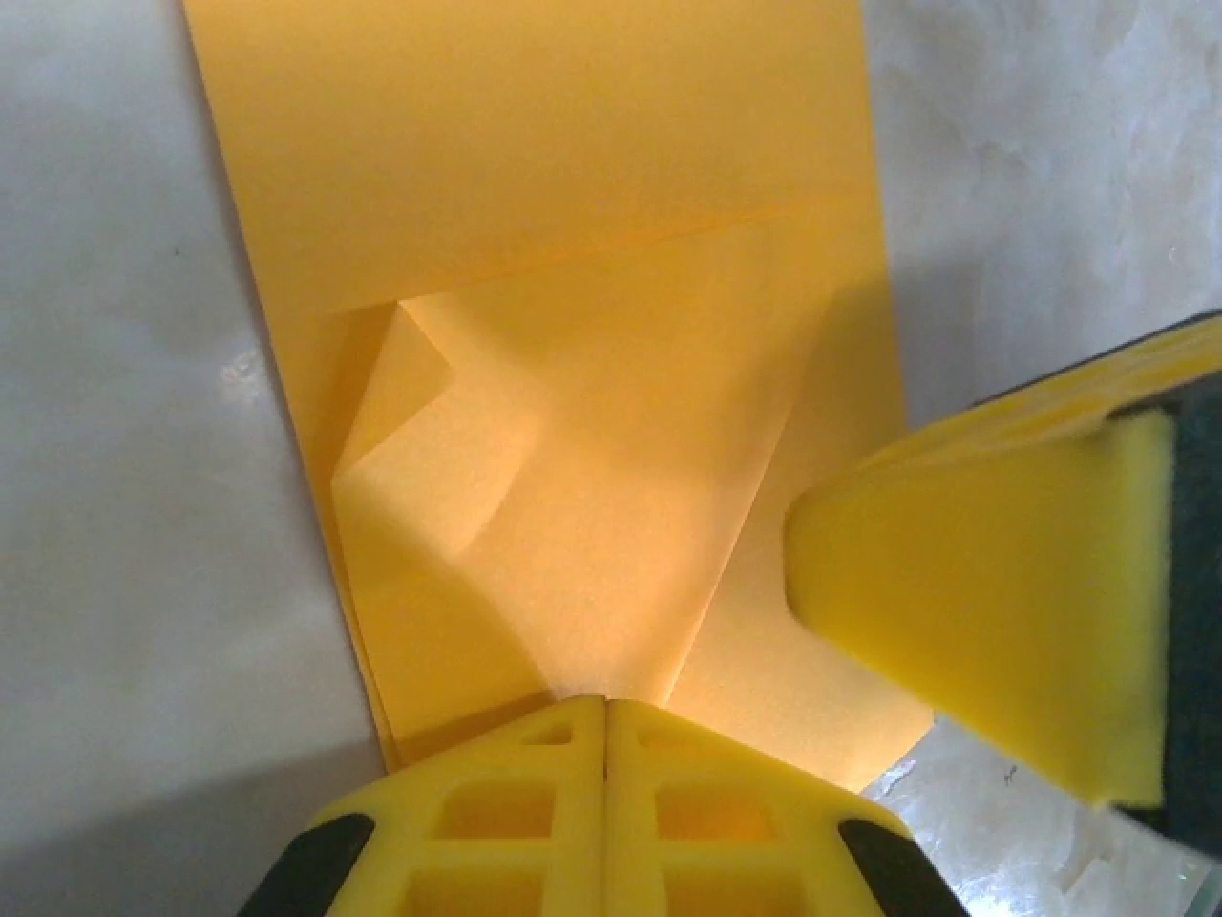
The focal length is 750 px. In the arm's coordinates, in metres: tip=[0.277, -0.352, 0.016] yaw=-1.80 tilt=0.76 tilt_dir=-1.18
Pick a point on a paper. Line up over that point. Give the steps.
Paper: at (575, 287)
Where the gripper would land: (593, 733)
Offset right in the image ≈ -0.004 m
Offset up in the image ≈ 0.056 m
Image right, in the arm's axes = (cos(yaw), sin(yaw)) = (cos(-1.80), sin(-1.80)) = (-0.227, -0.974)
Image up, in the arm's axes = (-sin(yaw), cos(yaw)) = (0.974, -0.227)
Move = offset right · image right + offset up · image up = -0.004 · (-0.227, -0.974) + 0.056 · (0.974, -0.227) = (0.055, -0.009) m
Goal = tip + move = (0.277, -0.352) + (0.055, -0.009) = (0.332, -0.361) m
Distance to move = √(0.055² + (-0.009)²) = 0.056 m
Lined up before the move (within 0.02 m)? 0.056 ≥ 0.02, so no
